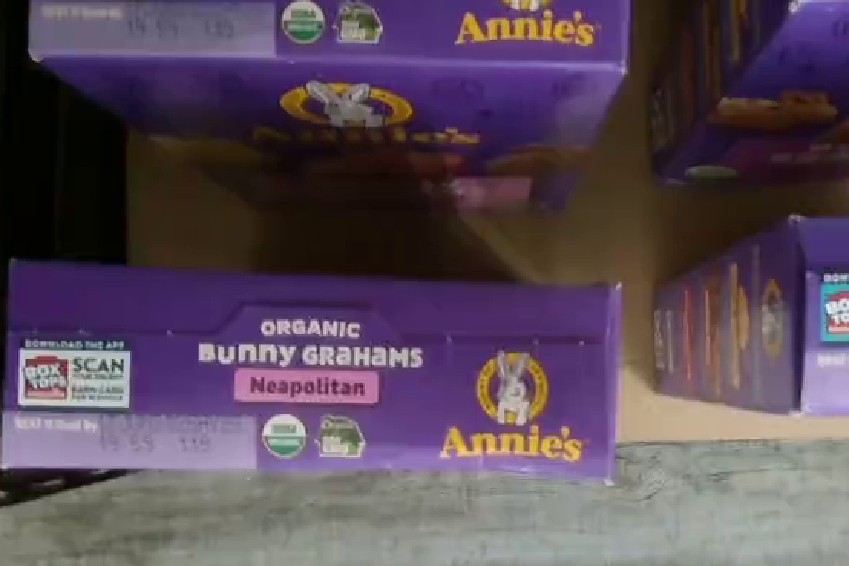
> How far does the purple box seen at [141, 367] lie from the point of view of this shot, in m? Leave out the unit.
0.205
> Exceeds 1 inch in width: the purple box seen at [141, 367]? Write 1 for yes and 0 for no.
1
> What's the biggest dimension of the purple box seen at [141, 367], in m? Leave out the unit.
0.136
